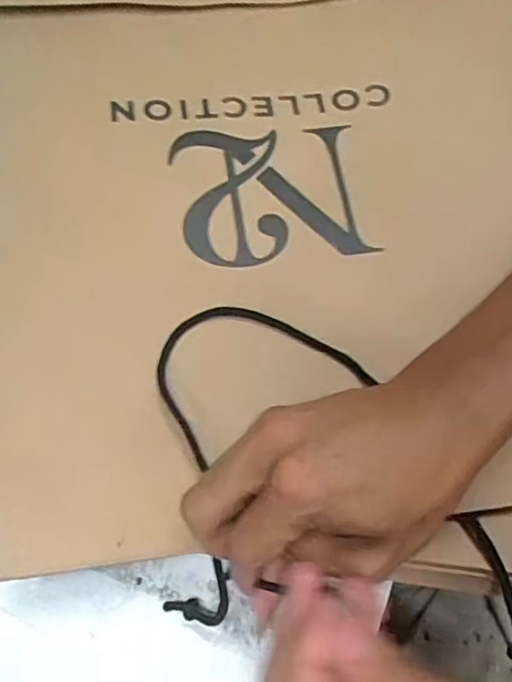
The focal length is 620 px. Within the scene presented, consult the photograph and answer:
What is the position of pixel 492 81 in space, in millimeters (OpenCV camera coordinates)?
(156, -172, 421)

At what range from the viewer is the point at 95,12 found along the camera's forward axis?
1.373 feet

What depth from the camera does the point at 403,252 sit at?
372 millimetres

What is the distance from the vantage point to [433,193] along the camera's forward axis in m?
0.387

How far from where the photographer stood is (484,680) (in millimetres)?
386

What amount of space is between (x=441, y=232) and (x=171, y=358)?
178 mm

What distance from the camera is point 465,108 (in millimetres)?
413

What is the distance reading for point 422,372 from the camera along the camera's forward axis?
279mm

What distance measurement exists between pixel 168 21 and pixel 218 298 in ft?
0.691

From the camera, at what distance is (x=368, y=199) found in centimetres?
38.7

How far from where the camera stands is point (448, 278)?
0.361 metres

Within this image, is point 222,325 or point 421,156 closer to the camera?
point 222,325

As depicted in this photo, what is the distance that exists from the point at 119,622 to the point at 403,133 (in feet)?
1.111

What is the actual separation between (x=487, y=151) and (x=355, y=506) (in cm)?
26.9

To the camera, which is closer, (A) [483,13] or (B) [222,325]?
(B) [222,325]

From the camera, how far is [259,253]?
0.370 metres

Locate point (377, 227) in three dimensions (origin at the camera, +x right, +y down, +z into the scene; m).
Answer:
(0.073, -0.068, 0.379)

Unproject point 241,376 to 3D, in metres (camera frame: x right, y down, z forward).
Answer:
(-0.009, 0.020, 0.343)

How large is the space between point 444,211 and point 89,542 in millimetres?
276

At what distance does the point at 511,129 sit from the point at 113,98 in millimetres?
257
